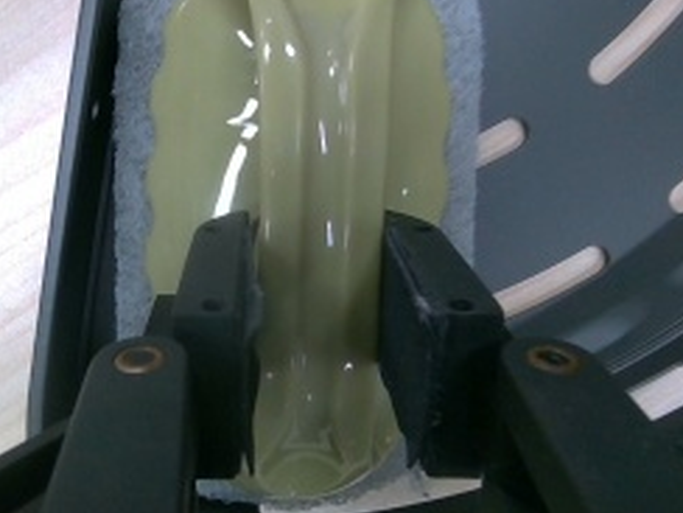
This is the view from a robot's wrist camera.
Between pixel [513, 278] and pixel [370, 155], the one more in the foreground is pixel [370, 155].
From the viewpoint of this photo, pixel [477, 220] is 0.165 meters away.
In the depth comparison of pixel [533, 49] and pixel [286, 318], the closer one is pixel [286, 318].
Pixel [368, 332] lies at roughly 0.101 meters from the camera.
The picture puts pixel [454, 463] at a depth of 0.085 meters.
